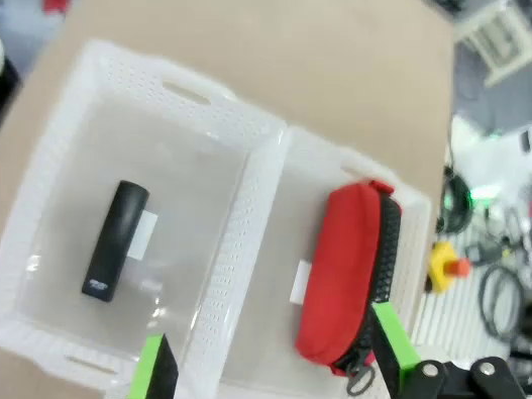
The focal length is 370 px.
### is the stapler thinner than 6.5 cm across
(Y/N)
Y

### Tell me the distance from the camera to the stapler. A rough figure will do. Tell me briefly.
Roughly 32 cm.

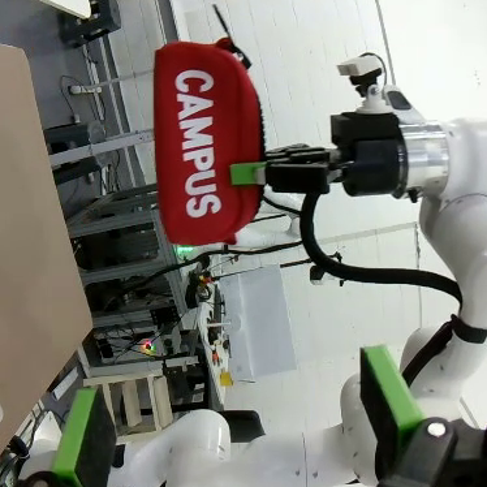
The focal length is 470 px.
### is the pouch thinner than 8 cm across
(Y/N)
N

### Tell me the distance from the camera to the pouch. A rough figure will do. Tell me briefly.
Roughly 46 cm.

